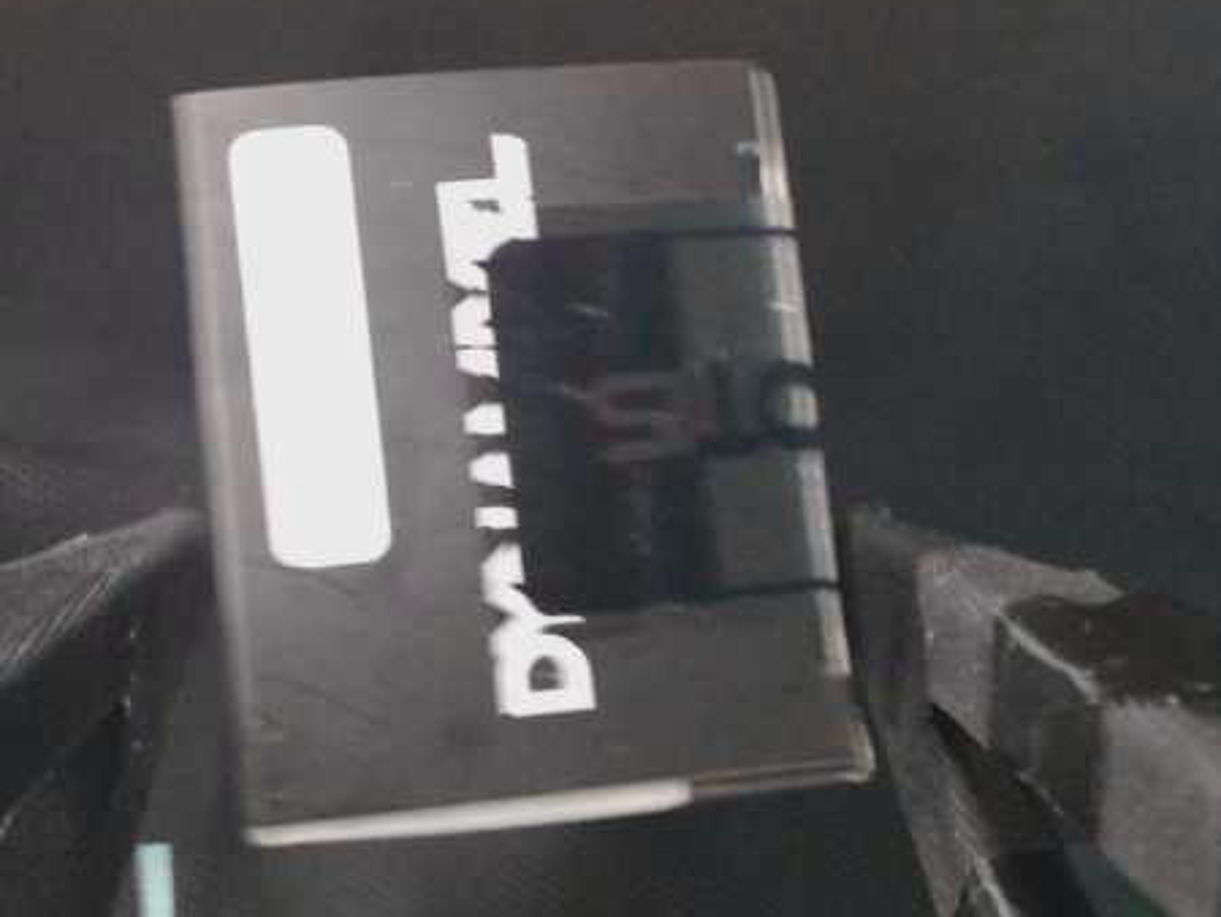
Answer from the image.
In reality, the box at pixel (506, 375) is 1.9 in wide.
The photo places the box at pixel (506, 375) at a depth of 5.5 in.
